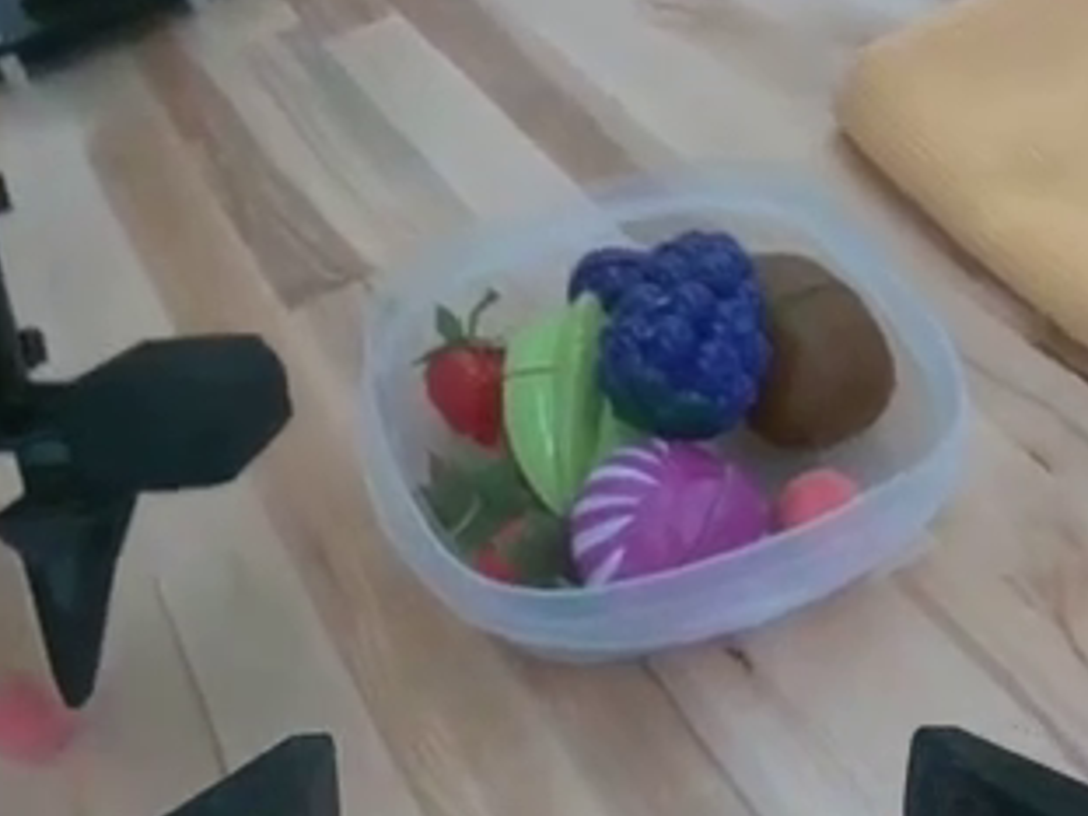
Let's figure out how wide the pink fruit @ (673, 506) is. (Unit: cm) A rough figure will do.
I'd say 4 cm.
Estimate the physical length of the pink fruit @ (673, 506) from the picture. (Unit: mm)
I make the pink fruit @ (673, 506) about 51 mm.
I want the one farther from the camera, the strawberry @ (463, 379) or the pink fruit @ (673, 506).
The farther one is the strawberry.
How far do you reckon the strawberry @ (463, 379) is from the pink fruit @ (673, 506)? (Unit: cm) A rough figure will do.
Somewhere around 10 cm.
